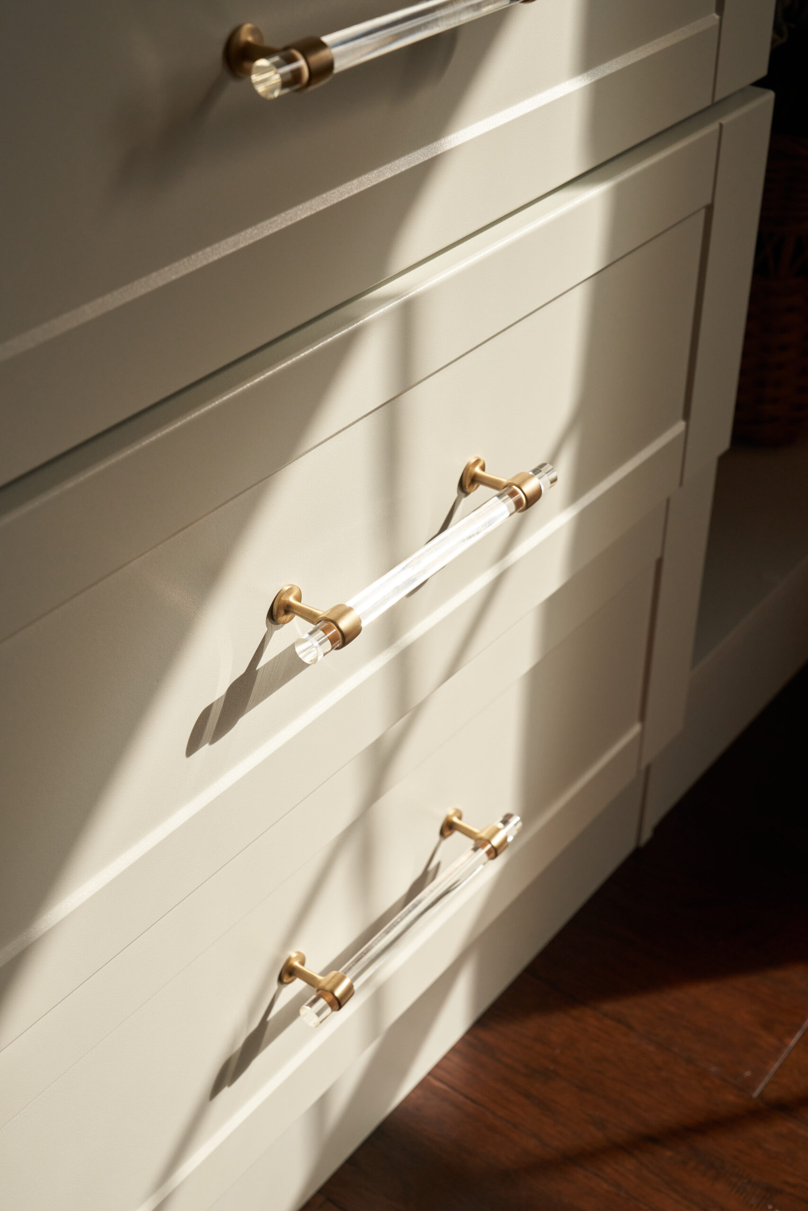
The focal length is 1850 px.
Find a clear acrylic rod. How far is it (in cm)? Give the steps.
Position in the image: (423, 565)
Opposite edges: (299, 656), (551, 468)
Apparent span = sqrt((551 - 299)^2 + (656 - 468)^2) = 314 px
Real span: about 14.3 cm
Distance from the camera = focal length * real span / apparent span = 1850 * 14.3 / 314 = 84.3 cm
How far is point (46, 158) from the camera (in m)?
0.643
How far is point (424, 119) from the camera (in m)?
0.783
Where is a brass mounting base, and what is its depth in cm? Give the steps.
Position in the image: (313, 615)
Opposite edges: (273, 601), (361, 627)
Apparent span = sqrt((361 - 273)^2 + (627 - 601)^2) = 92 px
Real span: about 4.0 cm
Distance from the camera = focal length * real span / apparent span = 1850 * 4.0 / 92 = 80.4 cm
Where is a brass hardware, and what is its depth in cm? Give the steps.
Position in the image: (258, 50)
Opposite edges: (224, 46), (333, 65)
Apparent span = sqrt((333 - 224)^2 + (65 - 46)^2) = 111 px
Real span: about 4.1 cm
Distance from the camera = focal length * real span / apparent span = 1850 * 4.1 / 111 = 68.3 cm
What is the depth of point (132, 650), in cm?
74.2
